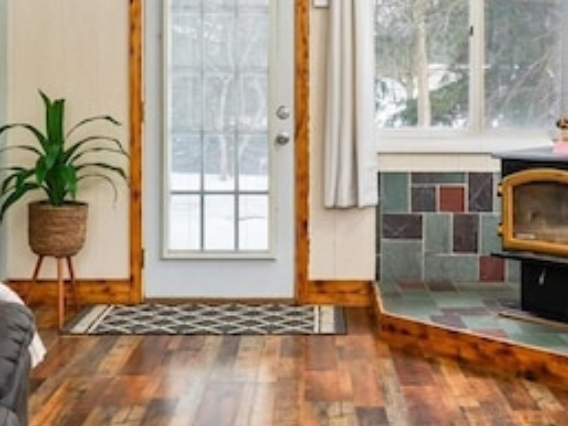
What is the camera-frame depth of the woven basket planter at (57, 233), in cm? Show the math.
Edges: (27, 229), (87, 229)
Actual span parallel to the image plane ≈ 30.0 cm
Span in pixels = 87 - 27 = 60 px
Focal length ≈ 920 px
Depth = focal length · actual span / span in pixels = 920 · 30.0 / 60 = 460.0 cm
